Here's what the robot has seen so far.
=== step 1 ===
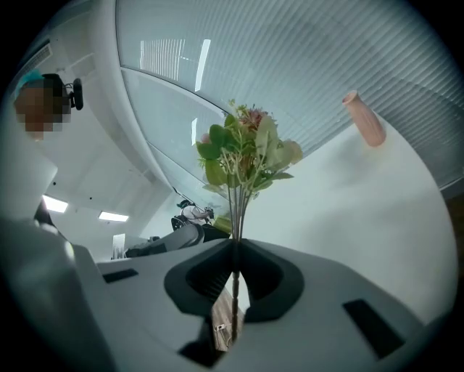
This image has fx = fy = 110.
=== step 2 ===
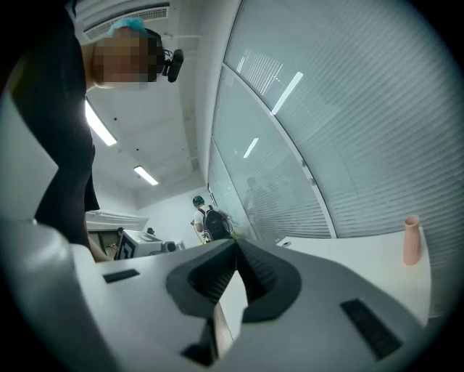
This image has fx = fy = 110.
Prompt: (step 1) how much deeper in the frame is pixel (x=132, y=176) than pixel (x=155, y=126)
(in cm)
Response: 152.6 cm

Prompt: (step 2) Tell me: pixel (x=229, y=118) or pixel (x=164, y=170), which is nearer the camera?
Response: pixel (x=229, y=118)

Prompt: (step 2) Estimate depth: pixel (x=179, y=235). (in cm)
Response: 355.0 cm

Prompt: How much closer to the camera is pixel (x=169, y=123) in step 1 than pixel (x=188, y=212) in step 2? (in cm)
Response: 306.4 cm

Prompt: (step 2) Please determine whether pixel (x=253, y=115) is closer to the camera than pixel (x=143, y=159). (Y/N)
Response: Y

